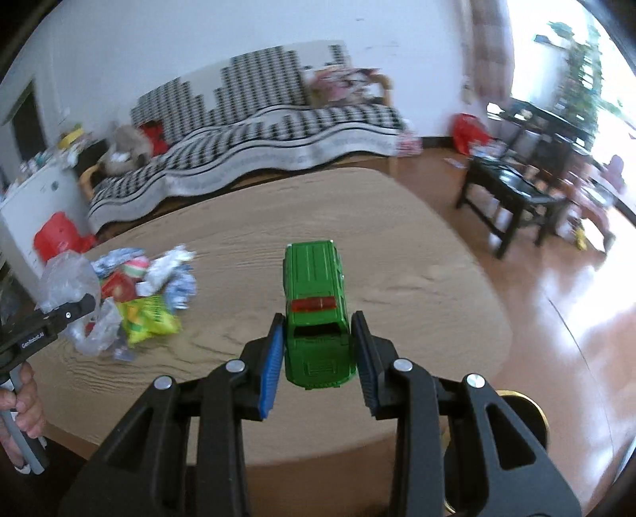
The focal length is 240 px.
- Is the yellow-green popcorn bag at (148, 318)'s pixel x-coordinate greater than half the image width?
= no
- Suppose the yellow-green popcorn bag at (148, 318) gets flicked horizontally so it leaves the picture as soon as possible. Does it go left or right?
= left
